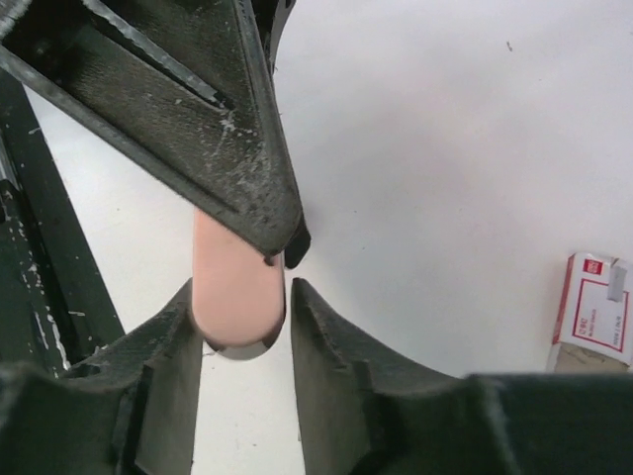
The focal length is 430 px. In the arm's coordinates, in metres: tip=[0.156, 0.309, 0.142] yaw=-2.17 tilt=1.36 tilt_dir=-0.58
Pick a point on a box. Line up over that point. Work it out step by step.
Box: pixel (591, 348)
Going straight down, the gripper lands at: (248, 286)
Gap right in the picture ~ 0.193 m
Gap up in the picture ~ 0.001 m
Picture right, in the arm's axes = (cos(yaw), sin(yaw)) = (cos(-2.17), sin(-2.17)) = (-0.564, -0.826)
Picture up, in the arm's axes = (-sin(yaw), cos(yaw)) = (0.826, -0.564)
Move = gap right * picture right + gap up * picture up = 0.193 * (-0.564, -0.826) + 0.001 * (0.826, -0.564) = (-0.108, -0.160) m
New position = tip + move = (0.156, 0.309) + (-0.108, -0.160) = (0.048, 0.149) m
Distance to move = sqrt((-0.108)**2 + (-0.160)**2) = 0.193 m
Already lined up (within 0.02 m)? 0.193 >= 0.02, so no
